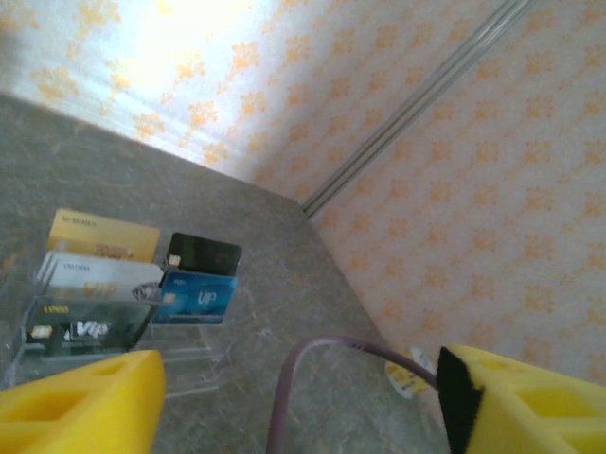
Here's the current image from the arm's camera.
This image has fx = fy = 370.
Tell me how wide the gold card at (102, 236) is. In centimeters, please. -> 3.2 cm
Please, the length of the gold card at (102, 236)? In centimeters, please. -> 8.5 cm
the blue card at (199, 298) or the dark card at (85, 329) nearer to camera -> the dark card
